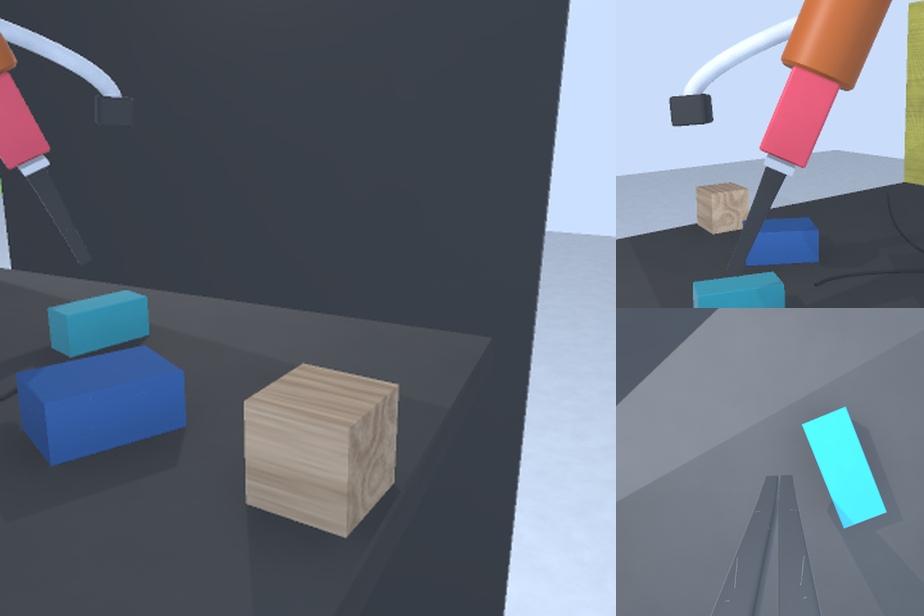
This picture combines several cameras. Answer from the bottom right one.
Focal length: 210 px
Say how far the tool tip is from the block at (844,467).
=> 4.8 cm
